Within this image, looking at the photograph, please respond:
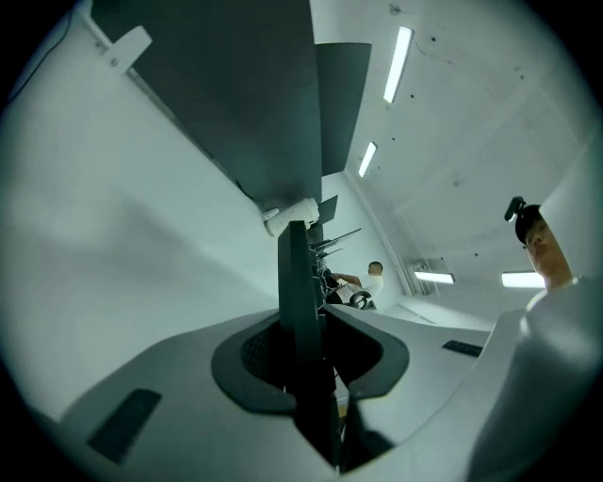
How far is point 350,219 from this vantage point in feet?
14.076

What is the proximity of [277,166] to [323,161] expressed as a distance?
1.134ft

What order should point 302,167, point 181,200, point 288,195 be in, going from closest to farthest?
1. point 181,200
2. point 302,167
3. point 288,195

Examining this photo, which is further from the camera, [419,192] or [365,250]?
[365,250]

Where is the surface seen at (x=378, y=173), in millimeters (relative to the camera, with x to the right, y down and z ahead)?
(2128, -1839, 3643)

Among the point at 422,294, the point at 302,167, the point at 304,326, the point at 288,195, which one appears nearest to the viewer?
the point at 304,326

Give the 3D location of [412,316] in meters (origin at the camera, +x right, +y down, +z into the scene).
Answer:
(2.542, 1.879, 2.634)

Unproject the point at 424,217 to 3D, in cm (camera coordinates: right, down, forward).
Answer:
(283.4, -46.0, 277.2)

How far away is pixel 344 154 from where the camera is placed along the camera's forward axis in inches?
23.50

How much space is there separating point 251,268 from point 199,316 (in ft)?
0.523

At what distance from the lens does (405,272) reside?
3701mm

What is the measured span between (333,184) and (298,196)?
4374 millimetres

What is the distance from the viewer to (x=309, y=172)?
41.7 centimetres

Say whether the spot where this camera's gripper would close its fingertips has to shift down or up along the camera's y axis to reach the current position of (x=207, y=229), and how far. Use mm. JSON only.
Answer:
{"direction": "up", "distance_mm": 66}

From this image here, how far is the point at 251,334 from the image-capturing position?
0.065 m

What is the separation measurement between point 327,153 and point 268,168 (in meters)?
0.344

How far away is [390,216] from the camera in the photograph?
159.07 inches

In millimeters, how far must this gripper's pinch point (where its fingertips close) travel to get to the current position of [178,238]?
158

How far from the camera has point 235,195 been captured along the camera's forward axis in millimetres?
342

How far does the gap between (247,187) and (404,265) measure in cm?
480.1

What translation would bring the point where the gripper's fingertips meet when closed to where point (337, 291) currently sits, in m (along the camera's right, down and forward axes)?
(0.392, 0.594, 1.511)

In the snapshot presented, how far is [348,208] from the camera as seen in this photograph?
434.4 centimetres

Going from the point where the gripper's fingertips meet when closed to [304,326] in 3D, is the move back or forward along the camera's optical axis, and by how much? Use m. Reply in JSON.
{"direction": "back", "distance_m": 0.040}

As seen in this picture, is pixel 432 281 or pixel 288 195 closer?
pixel 288 195

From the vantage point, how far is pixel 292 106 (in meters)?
0.206

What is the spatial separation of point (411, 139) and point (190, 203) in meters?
3.523

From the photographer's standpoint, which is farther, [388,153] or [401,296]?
[401,296]
